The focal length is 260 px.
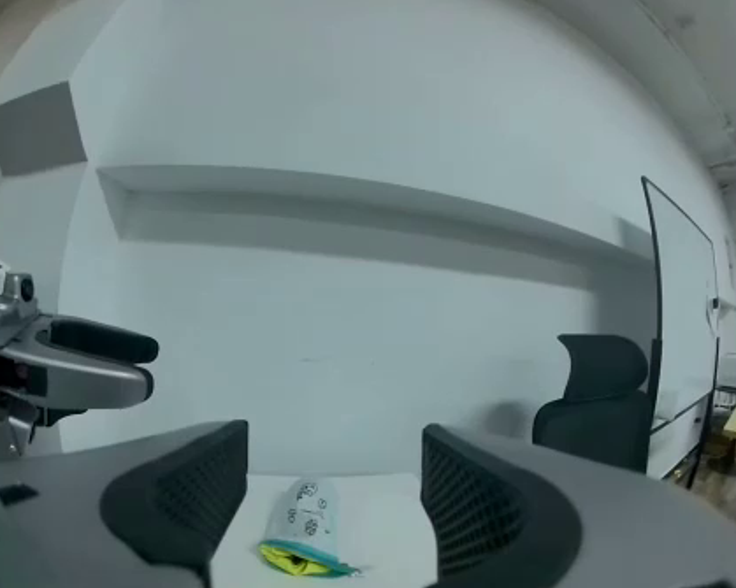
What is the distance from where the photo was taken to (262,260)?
645 mm

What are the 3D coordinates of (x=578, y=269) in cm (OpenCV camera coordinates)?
(85.4, -9.9, 93.9)

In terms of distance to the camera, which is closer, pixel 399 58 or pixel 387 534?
pixel 387 534

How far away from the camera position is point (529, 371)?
84.1 cm

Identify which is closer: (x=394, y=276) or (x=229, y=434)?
(x=229, y=434)

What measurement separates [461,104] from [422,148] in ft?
0.788

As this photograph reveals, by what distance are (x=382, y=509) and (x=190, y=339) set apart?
0.605 metres

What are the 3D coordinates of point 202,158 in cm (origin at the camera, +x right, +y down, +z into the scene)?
(-35.3, -29.9, 47.5)

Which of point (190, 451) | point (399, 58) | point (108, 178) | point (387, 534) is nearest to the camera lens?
point (190, 451)

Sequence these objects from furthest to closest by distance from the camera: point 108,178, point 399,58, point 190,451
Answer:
point 399,58 → point 108,178 → point 190,451

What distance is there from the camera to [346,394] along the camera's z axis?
679mm

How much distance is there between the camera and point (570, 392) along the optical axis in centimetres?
51.9

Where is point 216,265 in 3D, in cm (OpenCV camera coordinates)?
(-38.7, -7.4, 61.4)

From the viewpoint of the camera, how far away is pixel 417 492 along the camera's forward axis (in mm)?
539

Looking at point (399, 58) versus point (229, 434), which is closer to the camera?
point (229, 434)

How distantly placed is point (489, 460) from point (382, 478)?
0.683m

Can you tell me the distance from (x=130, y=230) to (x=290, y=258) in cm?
46.8

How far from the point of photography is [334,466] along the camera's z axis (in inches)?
25.76

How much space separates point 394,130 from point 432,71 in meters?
0.306

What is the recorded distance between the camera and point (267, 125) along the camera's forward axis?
517 mm

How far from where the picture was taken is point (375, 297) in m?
0.715

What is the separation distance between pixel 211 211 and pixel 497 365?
0.966 m

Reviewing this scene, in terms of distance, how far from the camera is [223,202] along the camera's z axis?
62.6 centimetres
